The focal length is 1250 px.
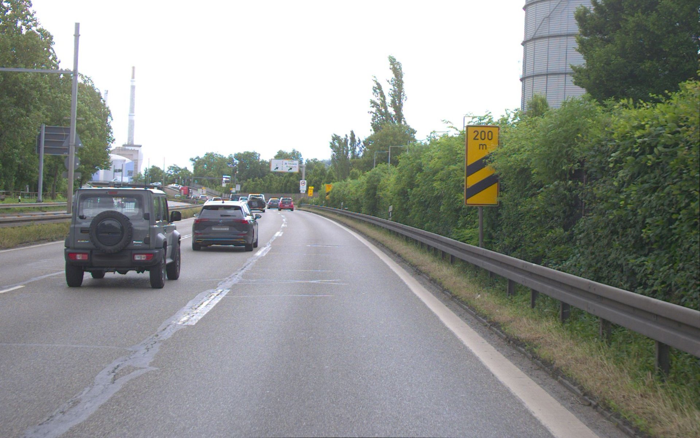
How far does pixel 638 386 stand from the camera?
373 inches

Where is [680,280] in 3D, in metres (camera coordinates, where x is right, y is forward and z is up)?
(3.20, 12.03, -0.63)

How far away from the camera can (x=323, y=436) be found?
8.24 meters

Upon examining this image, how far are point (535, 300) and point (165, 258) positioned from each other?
6727 mm

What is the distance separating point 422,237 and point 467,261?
1169cm

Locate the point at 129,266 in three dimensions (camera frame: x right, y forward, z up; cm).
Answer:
(-348, 1995, -82)

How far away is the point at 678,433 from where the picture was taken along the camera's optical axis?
25.4ft

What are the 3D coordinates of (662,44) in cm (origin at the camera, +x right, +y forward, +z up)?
(732, 2905, 393)

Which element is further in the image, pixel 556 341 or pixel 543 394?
pixel 556 341

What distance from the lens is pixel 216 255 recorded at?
105ft

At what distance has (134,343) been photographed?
13193 millimetres

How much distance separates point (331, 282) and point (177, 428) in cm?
1461

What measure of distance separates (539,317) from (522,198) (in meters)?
6.93

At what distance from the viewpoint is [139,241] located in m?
20.0

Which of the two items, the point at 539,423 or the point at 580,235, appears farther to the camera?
the point at 580,235

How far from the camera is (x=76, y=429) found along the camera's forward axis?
325 inches

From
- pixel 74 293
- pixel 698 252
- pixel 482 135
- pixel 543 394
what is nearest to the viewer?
pixel 543 394

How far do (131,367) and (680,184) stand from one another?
566 centimetres

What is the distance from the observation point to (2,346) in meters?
12.6

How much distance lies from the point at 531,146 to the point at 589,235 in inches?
183

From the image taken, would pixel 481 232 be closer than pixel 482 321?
No

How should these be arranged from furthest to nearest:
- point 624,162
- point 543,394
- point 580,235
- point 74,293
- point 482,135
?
point 482,135 → point 74,293 → point 580,235 → point 624,162 → point 543,394

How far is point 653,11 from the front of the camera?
29483 mm
